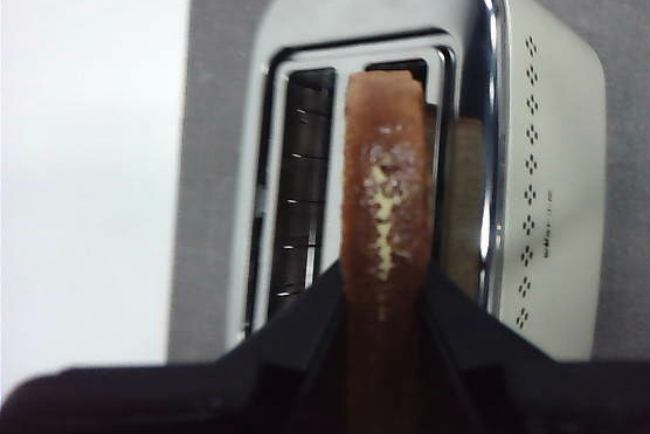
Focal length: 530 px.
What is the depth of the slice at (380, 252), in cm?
10.4
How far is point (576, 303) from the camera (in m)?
0.302
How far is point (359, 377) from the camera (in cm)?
10.0
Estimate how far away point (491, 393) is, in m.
0.063
